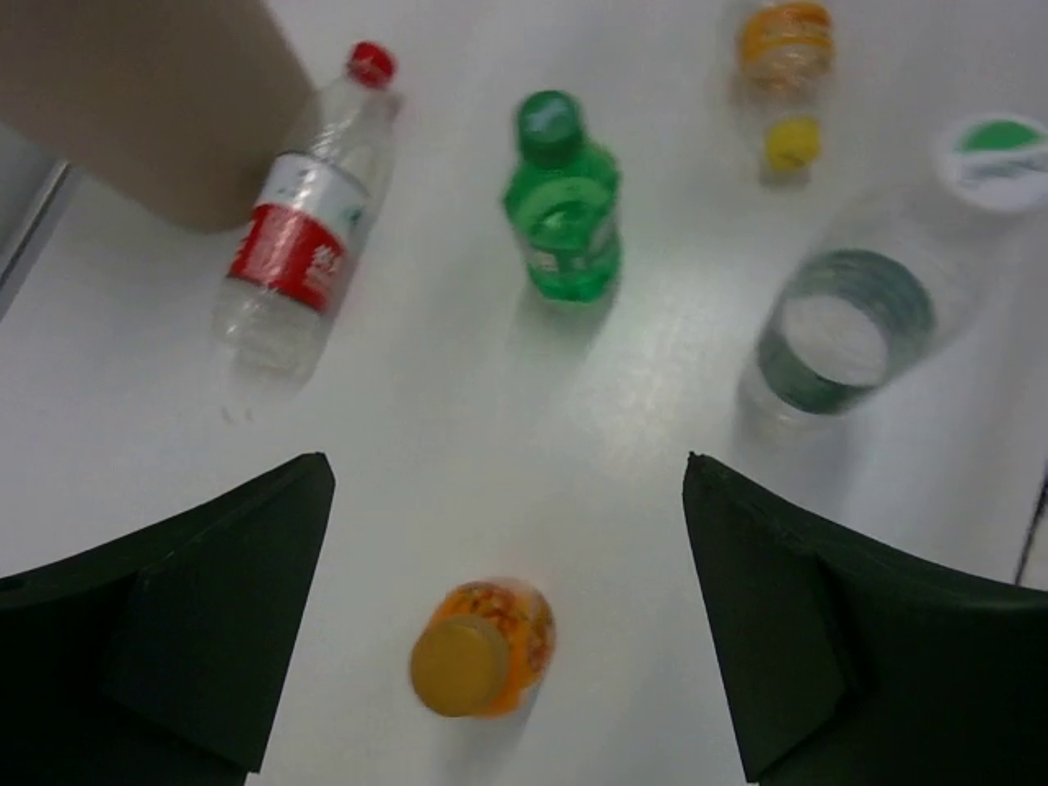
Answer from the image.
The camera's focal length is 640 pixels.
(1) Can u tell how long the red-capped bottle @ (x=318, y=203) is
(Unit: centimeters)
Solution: That's around 23.6 cm.
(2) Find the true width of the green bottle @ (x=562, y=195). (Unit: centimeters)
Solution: My estimate is 5.7 cm.
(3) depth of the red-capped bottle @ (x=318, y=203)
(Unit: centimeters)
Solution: 40.1 cm.
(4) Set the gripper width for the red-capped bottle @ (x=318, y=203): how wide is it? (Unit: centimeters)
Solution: Close to 6.9 cm.
